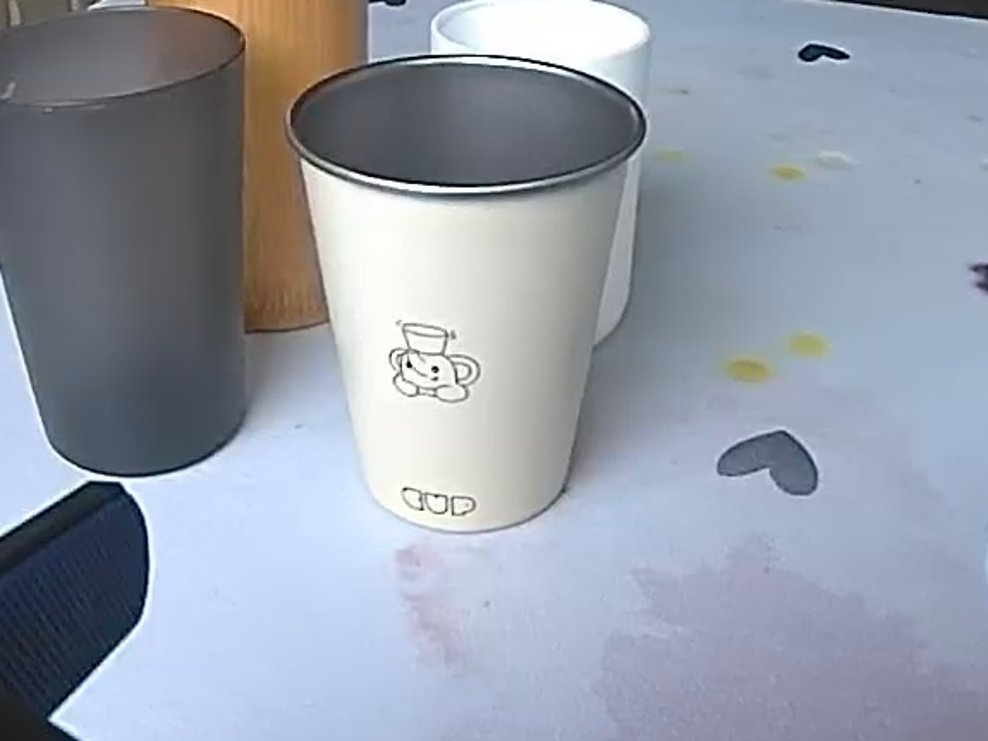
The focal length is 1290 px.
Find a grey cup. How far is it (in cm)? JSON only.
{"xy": [107, 232], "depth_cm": 29.4}
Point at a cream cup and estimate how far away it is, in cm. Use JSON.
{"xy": [464, 293], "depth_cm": 27.7}
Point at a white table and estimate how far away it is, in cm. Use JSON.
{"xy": [846, 246], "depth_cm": 47.1}
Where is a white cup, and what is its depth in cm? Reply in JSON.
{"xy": [543, 86], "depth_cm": 31.5}
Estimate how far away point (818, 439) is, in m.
0.361
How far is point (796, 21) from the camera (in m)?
0.722
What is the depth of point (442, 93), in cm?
31.9
